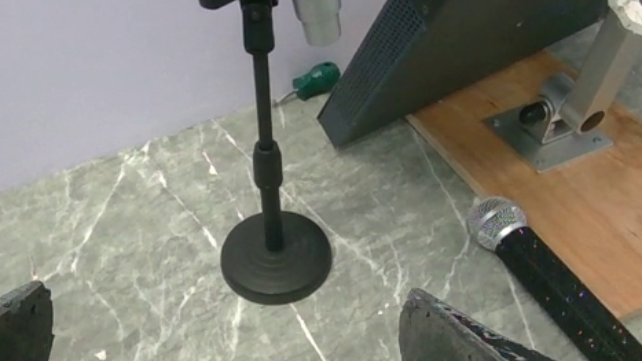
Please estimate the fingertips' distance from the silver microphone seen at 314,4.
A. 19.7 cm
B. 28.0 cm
B. 28.0 cm
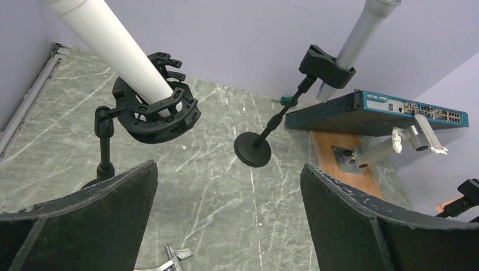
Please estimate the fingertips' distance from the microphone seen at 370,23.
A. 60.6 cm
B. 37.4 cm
B. 37.4 cm
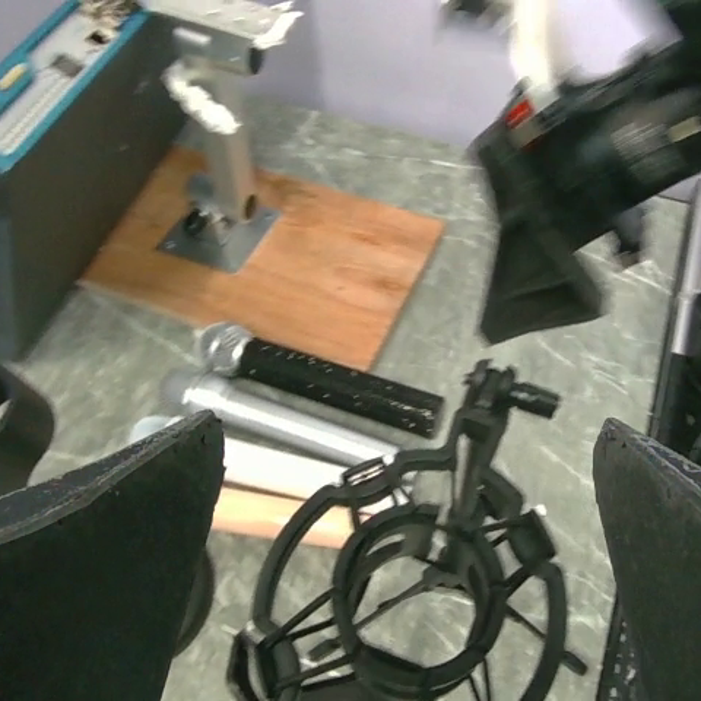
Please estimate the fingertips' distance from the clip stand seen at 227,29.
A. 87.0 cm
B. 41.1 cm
B. 41.1 cm
